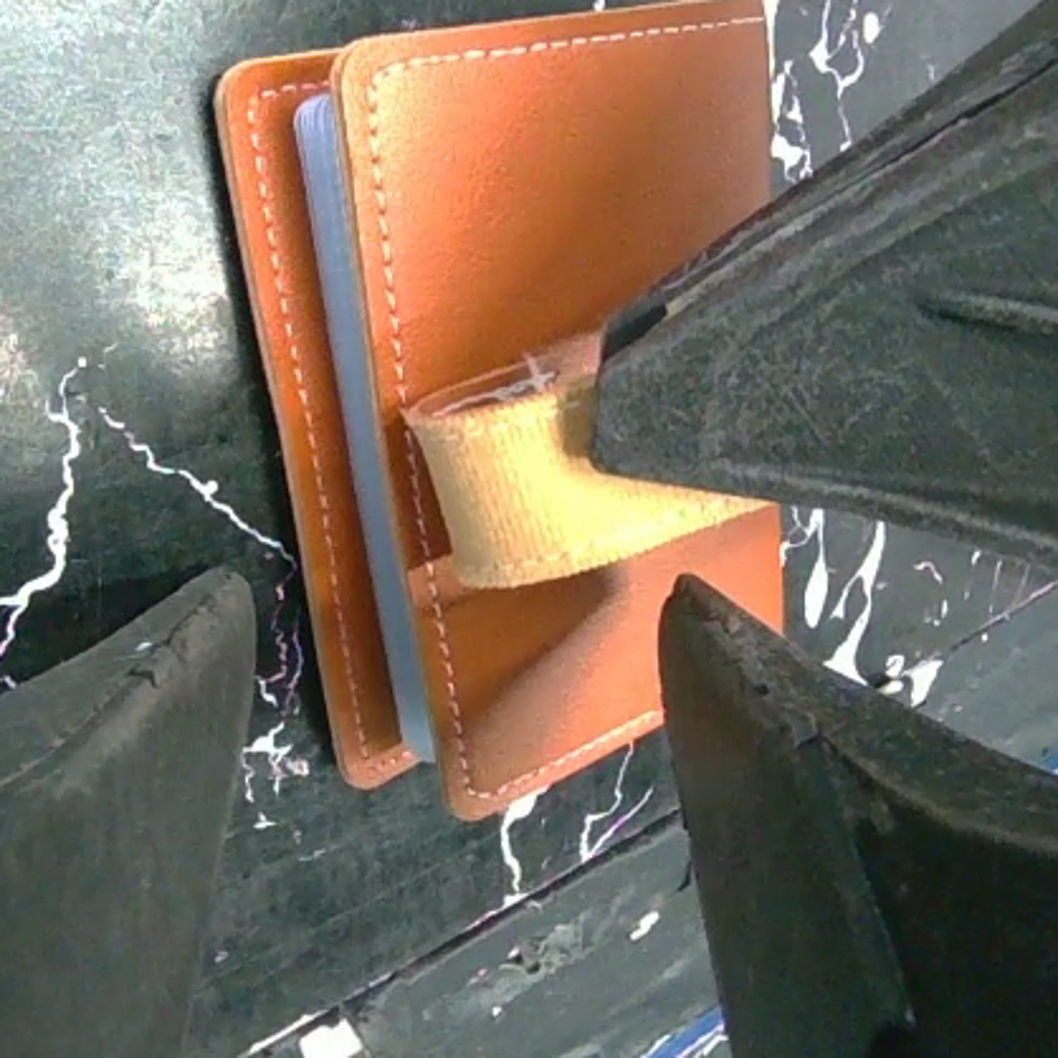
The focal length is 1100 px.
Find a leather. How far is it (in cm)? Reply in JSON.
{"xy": [267, 84], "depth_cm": 12.9}
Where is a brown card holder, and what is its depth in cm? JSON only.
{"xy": [555, 140], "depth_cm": 13.4}
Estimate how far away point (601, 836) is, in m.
0.211
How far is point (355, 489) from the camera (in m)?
0.144
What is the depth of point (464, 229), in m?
0.130
